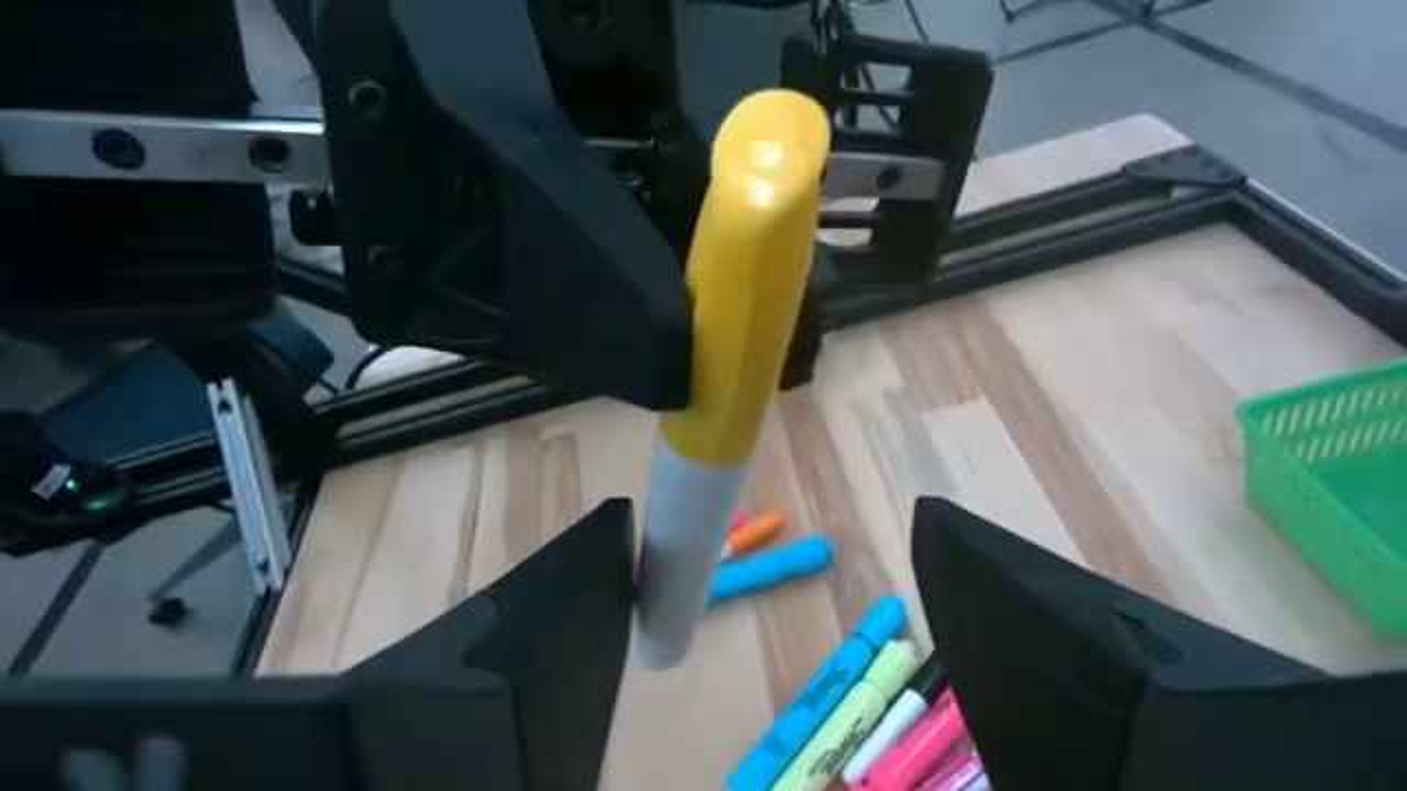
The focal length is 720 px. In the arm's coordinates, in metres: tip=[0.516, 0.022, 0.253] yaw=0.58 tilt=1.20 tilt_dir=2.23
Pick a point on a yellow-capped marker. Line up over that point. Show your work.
Yellow-capped marker: pixel (755, 231)
Spot straight below the gripper: (775, 519)
Offset right in the picture ≈ 0.005 m (measured parallel to the ground, though from here the point appears left of the landing spot)
Offset up in the picture ≈ -0.012 m (measured parallel to the ground, though from here the point appears above the landing spot)
Picture right, in the arm's axes = (cos(yaw), sin(yaw)) = (cos(0.58), sin(0.58)) = (0.836, 0.548)
Picture up, in the arm's axes = (-sin(yaw), cos(yaw)) = (-0.548, 0.836)
Move = offset right × picture right + offset up × picture up = 0.005 × (0.836, 0.548) + (-0.012) × (-0.548, 0.836) = (0.011, -0.007) m
Target = tip + move = (0.516, 0.022) + (0.011, -0.007) = (0.527, 0.015) m
Length of the move = √(0.011² + (-0.007)²) = 0.013 m
Lined up before moving (within 0.02 m)? 0.013 < 0.02, so yes
